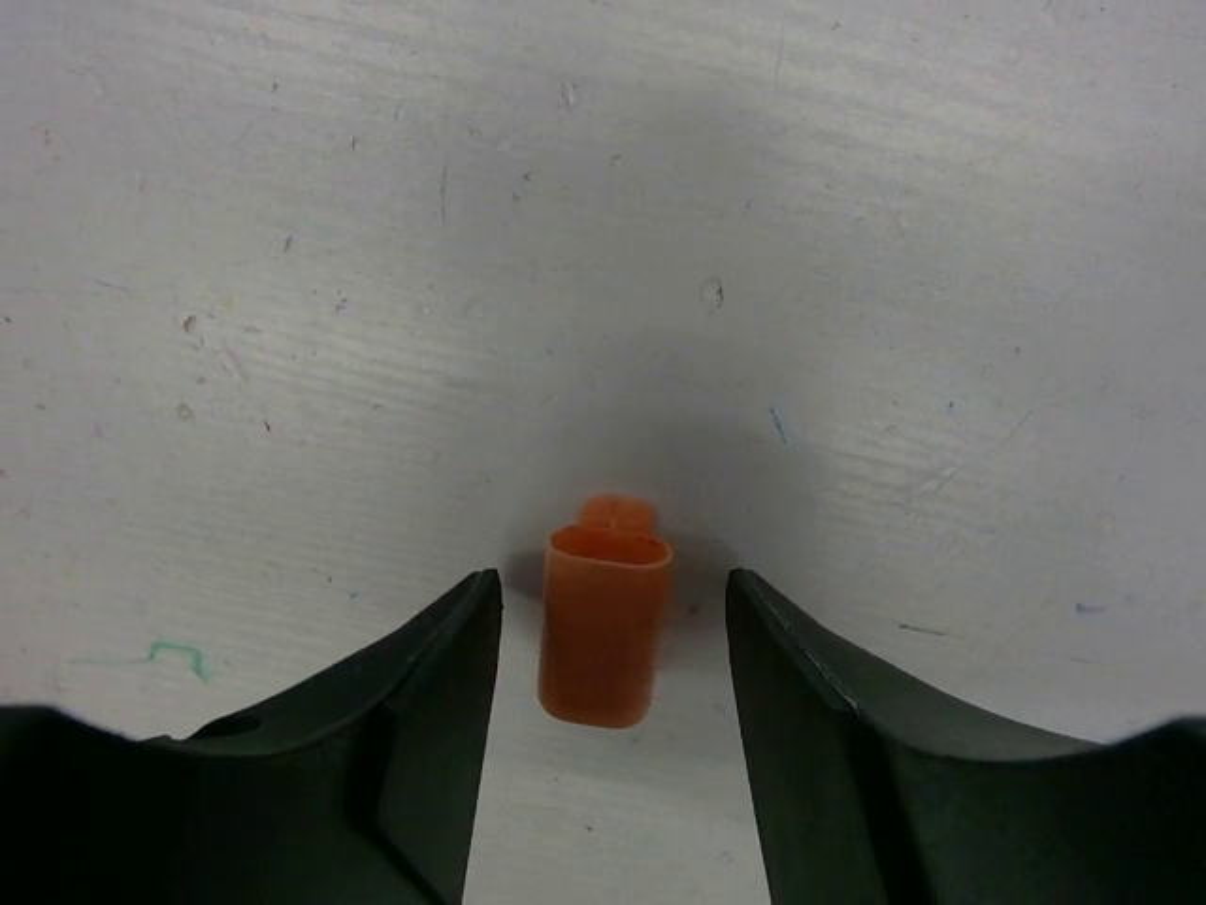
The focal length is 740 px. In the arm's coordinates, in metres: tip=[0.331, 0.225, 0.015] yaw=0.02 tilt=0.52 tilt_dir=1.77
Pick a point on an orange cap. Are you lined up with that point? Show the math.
Orange cap: at (605, 560)
Going straight down, the gripper lands at: (611, 553)
Error right in the picture ~ 0.000 m
Error up in the picture ~ 0.005 m
Picture right, in the arm's axes = (cos(yaw), sin(yaw)) = (cos(0.02), sin(0.02)) = (1.000, 0.020)
Picture up, in the arm's axes = (-sin(yaw), cos(yaw)) = (-0.020, 1.000)
Move = error right * picture right + error up * picture up = 0.000 * (1.000, 0.020) + 0.005 * (-0.020, 1.000) = (0.000, 0.005) m
New position = tip + move = (0.331, 0.225) + (0.000, 0.005) = (0.331, 0.230) m
Length of the move = sqrt(0.000**2 + 0.005**2) = 0.005 m
Lined up (within 0.02 m)? 0.005 < 0.02, so yes
